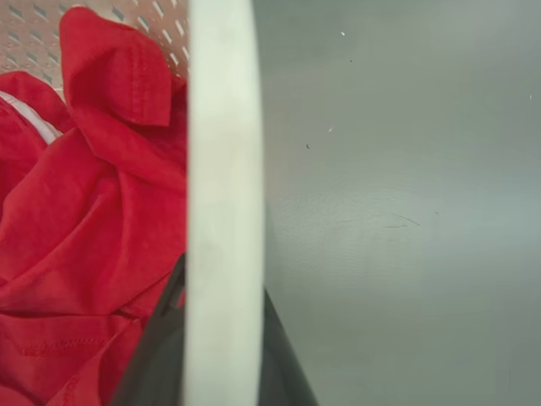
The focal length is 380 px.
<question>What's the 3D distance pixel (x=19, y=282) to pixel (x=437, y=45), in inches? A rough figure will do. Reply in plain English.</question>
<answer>The 3D distance between pixel (x=19, y=282) and pixel (x=437, y=45) comes to 9 in.</answer>
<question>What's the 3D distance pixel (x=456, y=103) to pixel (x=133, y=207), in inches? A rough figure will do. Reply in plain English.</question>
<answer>The 3D distance between pixel (x=456, y=103) and pixel (x=133, y=207) comes to 7 in.</answer>
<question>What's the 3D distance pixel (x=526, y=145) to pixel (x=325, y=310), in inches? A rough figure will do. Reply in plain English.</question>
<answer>The 3D distance between pixel (x=526, y=145) and pixel (x=325, y=310) comes to 5 in.</answer>
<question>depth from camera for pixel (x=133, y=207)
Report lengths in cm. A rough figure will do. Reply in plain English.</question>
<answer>From where the picture was taken, pixel (x=133, y=207) is about 17 cm away.</answer>
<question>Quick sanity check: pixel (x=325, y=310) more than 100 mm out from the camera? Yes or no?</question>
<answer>Yes</answer>
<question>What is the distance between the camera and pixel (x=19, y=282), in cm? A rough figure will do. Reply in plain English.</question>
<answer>The range from the camera to pixel (x=19, y=282) is 14 cm.</answer>
